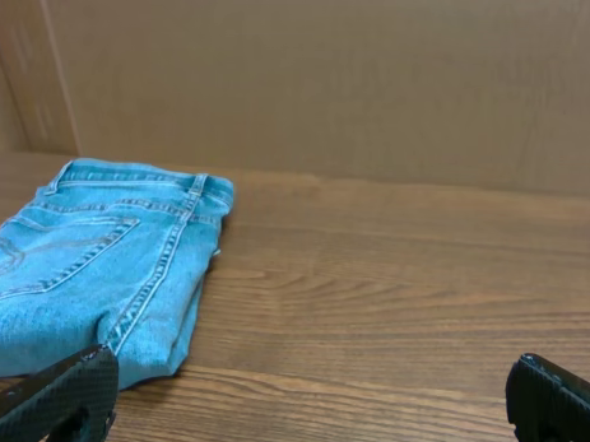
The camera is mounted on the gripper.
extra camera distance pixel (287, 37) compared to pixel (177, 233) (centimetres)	16.0
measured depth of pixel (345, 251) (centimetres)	44.4
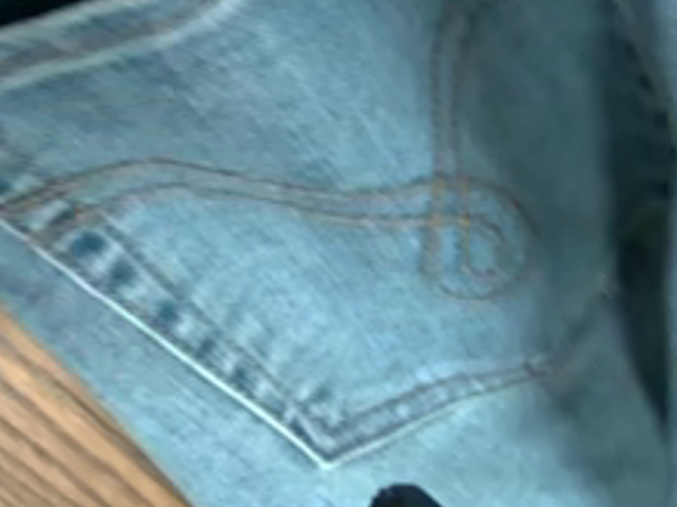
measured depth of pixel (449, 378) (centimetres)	23.6
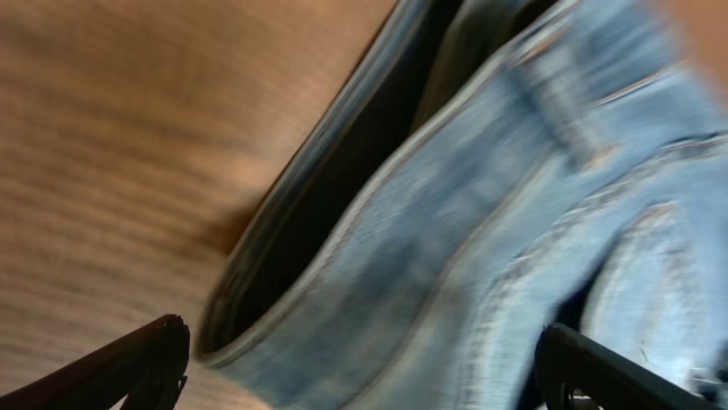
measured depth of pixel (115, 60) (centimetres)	12.1
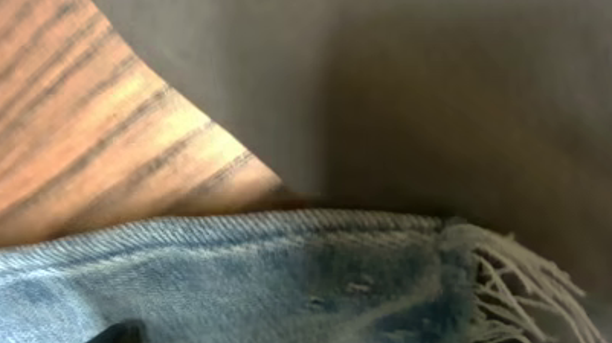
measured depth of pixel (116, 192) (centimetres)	9.9
